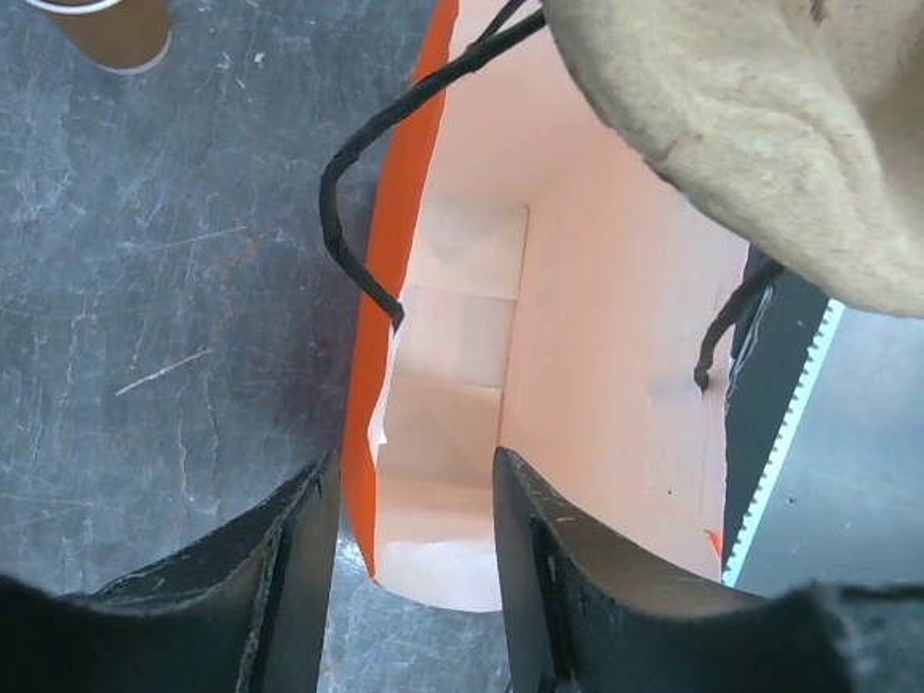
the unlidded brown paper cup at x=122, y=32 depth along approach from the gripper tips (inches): 12.8
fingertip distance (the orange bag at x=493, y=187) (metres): 0.326
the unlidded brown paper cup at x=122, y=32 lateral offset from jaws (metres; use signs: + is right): -0.179
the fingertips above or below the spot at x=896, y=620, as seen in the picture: above
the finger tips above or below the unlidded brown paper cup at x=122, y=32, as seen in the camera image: below
